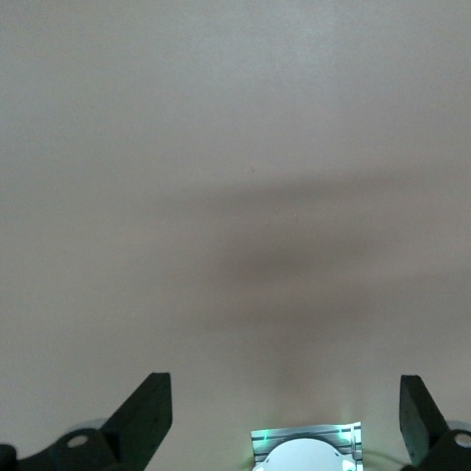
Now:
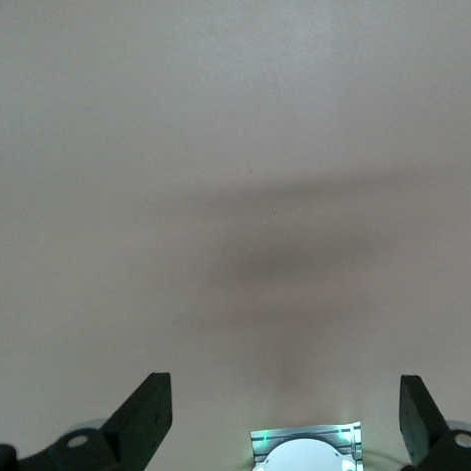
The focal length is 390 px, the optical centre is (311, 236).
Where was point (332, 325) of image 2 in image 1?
[333, 325]
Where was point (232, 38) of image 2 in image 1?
[236, 37]
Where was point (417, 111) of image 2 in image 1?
[420, 112]
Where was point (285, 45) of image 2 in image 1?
[288, 45]
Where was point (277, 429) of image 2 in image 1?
[277, 429]
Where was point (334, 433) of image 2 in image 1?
[334, 433]
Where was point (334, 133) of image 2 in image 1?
[336, 133]
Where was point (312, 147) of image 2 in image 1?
[314, 147]
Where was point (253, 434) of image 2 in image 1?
[253, 434]
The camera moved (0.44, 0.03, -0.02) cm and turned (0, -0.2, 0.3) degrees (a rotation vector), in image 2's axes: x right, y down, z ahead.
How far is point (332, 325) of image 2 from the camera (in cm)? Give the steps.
Same point in image 1: (333, 325)
Lens distortion: small
Without the rotation = (333, 325) rotated by (0, 0.2, -0.3) degrees = (335, 325)
Parallax in x = 335 − 332 = 3 px, too small to triangulate
Depth ≈ 61.4 cm
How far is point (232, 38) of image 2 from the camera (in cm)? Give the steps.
Same point in image 1: (236, 37)
Lens distortion: small
Without the rotation = (236, 37) rotated by (0, 0.2, -0.3) degrees = (236, 38)
Parallax in x = 236 − 232 = 4 px, too small to triangulate
Depth ≈ 47.1 cm
